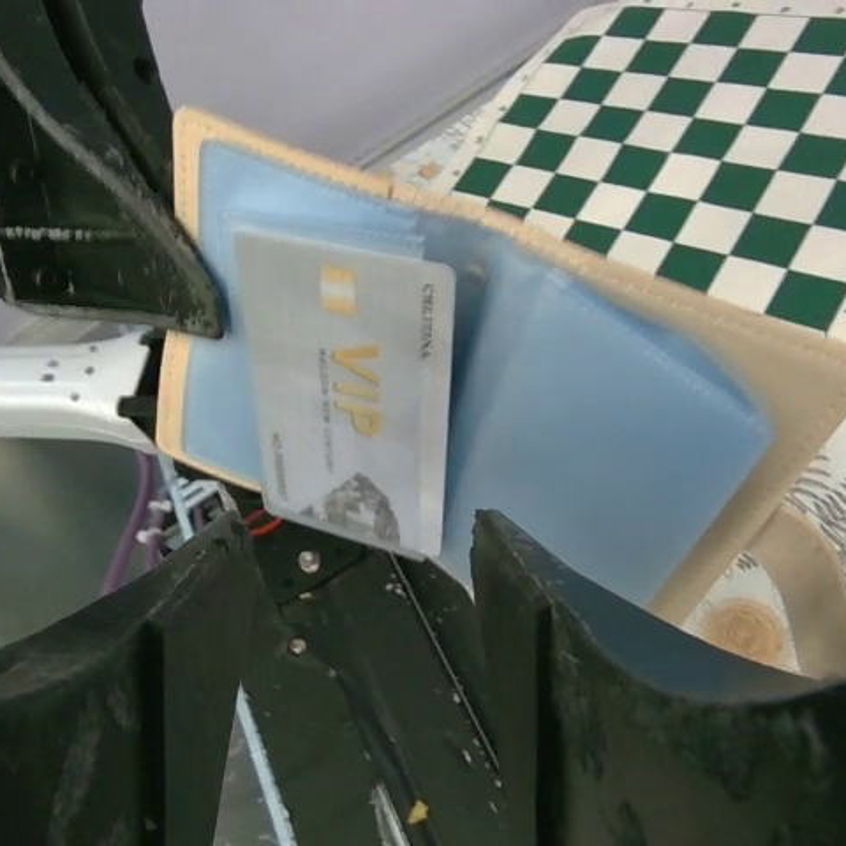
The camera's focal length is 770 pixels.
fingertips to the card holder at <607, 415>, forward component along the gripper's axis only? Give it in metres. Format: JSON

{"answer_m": 0.019}

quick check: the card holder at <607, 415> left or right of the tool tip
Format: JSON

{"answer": "right"}

